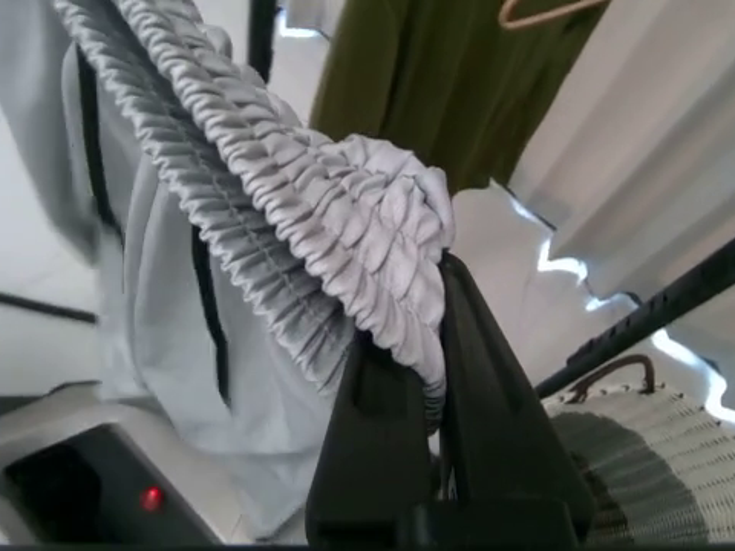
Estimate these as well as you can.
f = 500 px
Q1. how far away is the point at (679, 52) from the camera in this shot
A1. Around 102.7 centimeters.

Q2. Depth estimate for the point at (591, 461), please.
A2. Around 94.8 centimeters.

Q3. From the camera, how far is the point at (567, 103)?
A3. Around 126.8 centimeters.

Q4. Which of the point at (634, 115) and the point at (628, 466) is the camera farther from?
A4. The point at (634, 115).

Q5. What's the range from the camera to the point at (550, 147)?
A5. Around 137.0 centimeters.

